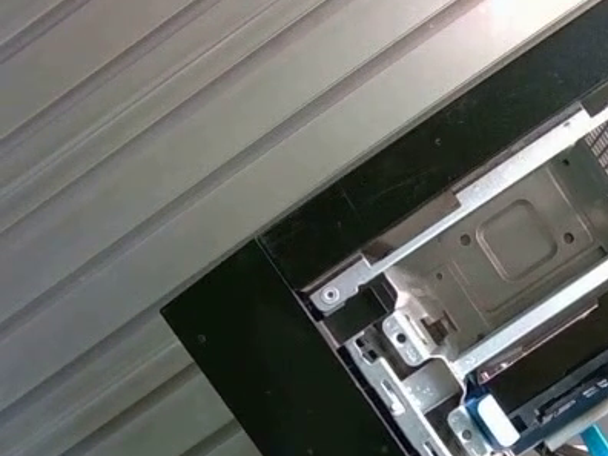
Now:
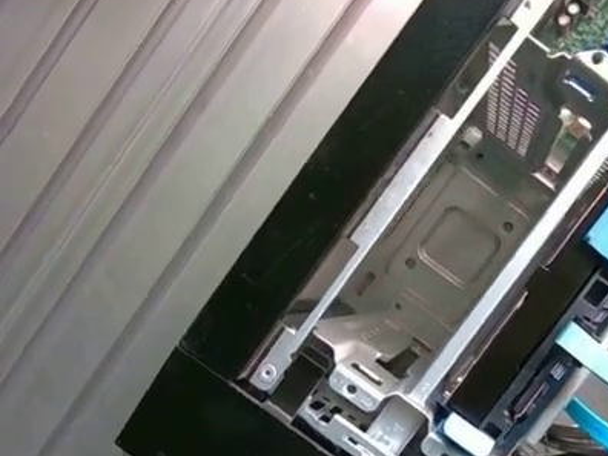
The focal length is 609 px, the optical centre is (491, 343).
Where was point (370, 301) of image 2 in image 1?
[415, 263]
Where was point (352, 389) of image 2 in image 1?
[402, 338]
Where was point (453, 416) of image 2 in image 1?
[489, 398]
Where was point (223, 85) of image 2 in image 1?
[346, 6]
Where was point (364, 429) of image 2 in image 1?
[399, 380]
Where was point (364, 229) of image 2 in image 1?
[473, 191]
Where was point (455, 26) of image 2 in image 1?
out of view
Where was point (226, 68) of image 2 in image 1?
out of view
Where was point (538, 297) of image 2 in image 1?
[605, 313]
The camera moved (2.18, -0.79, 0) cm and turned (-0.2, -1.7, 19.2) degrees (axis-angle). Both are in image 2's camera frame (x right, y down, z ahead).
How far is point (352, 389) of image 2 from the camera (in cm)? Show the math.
In image 1: (402, 338)
Lens distortion: small
With the camera's turn undone = (402, 338) rotated by (0.2, 1.7, -19.2) degrees = (423, 362)
Shift in x = 423 - 352 = 71 px
Pixels from centre = 423 - 491 = -68 px
Depth = (focal length × move right - pixels from centre × move ahead) / shift = (609 × 2.18 - (-68) × 0) / 71 = (1327.62 - 0) / 71 = 1327.62 / 71 = 18.7 cm
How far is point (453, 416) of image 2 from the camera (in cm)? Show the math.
In image 1: (489, 398)
Lens distortion: small
With the camera's turn undone = (489, 398) rotated by (0.2, 1.7, -19.2) degrees = (525, 391)
Shift in x = 525 - 453 = 72 px
Pixels from centre = 525 - 491 = 34 px
Depth = (focal length × move right - pixels from centre × move ahead) / shift = (609 × 2.18 - 34 × 0) / 72 = (1327.62 - 0) / 72 = 1327.62 / 72 = 18.4 cm
